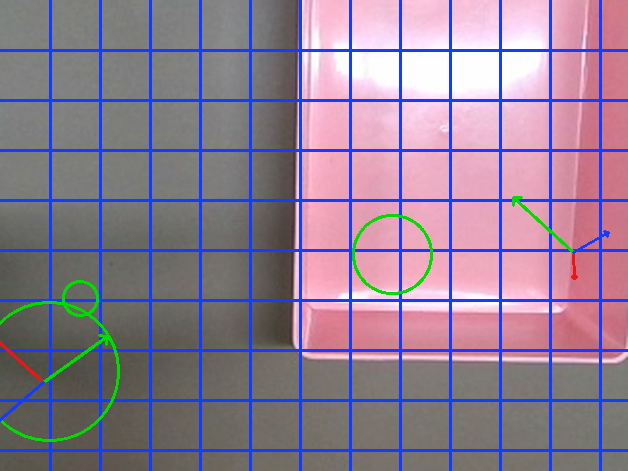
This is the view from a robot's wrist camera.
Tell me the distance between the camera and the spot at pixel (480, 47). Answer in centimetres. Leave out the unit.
60.0

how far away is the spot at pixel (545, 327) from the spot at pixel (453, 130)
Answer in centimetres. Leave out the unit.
17.5

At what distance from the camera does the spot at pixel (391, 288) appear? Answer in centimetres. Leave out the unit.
63.1

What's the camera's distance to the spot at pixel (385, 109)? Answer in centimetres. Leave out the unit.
60.7

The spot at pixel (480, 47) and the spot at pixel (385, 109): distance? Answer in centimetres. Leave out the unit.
8.9

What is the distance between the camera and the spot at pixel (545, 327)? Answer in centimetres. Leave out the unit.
60.6

